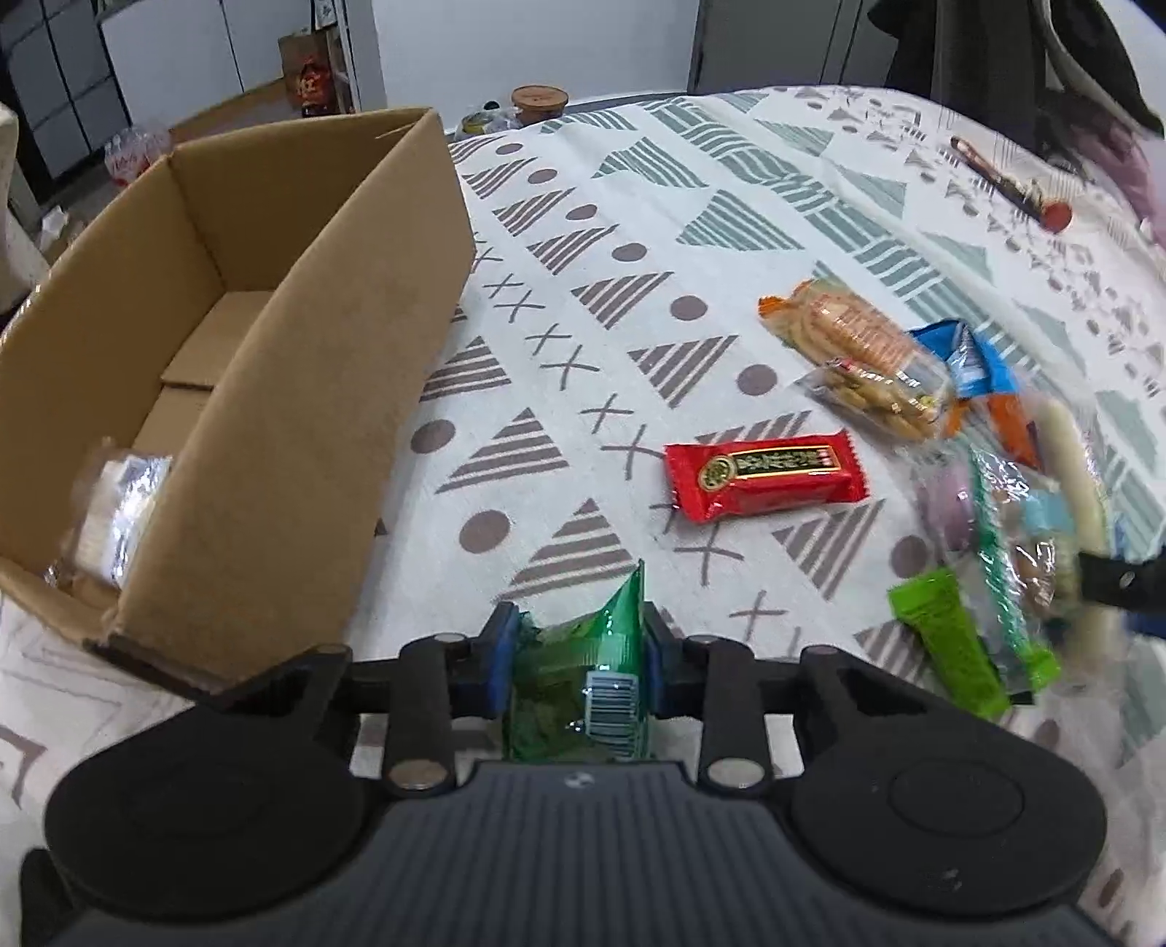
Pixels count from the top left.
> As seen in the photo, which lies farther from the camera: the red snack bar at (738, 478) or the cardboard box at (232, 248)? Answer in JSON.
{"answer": "cardboard box"}
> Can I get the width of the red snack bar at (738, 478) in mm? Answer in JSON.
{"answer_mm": 24}
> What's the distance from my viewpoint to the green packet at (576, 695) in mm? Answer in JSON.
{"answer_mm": 117}
